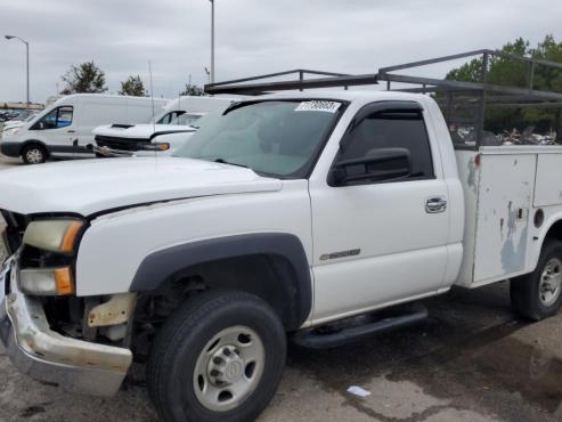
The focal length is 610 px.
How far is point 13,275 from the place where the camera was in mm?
3430

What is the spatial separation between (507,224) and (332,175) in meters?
1.84

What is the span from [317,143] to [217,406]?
1.68m

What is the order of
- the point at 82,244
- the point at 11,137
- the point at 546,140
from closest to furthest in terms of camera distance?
the point at 82,244 < the point at 546,140 < the point at 11,137

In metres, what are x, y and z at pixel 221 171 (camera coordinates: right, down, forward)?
(-0.35, -0.23, 3.65)

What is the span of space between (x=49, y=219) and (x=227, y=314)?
3.29ft

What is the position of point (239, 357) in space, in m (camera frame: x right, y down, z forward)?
(-0.23, 0.82, 3.40)

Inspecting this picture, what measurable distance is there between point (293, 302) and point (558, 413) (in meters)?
1.89

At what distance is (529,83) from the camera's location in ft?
16.3

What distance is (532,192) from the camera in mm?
4929

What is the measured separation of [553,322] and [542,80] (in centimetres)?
409

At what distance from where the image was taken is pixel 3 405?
3686mm

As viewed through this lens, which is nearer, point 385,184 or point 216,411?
point 216,411

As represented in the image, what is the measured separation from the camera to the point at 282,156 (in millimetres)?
3905

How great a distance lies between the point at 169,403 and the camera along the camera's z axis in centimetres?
310

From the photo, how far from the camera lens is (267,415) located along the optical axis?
3.67m

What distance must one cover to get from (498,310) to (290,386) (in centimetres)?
277

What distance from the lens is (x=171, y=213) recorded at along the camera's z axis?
304 cm

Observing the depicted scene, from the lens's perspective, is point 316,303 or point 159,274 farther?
point 316,303

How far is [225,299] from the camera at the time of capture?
3.26 m

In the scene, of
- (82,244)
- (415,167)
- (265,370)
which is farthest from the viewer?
(415,167)

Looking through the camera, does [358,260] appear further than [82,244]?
Yes

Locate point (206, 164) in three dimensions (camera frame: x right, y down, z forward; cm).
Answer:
(-48, -30, 393)
